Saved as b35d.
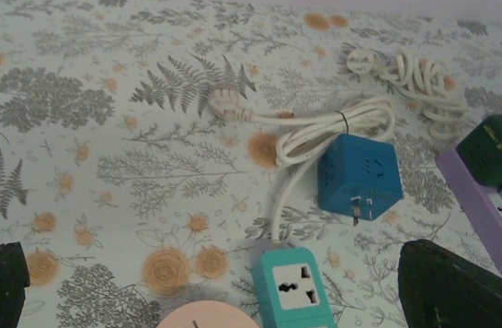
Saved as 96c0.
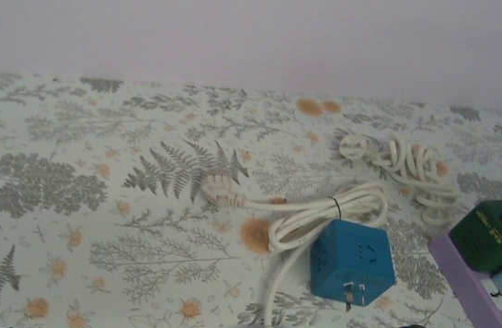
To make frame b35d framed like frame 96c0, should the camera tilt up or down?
up
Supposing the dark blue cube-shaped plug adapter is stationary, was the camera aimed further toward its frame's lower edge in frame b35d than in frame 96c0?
yes
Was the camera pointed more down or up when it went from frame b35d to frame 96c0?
up
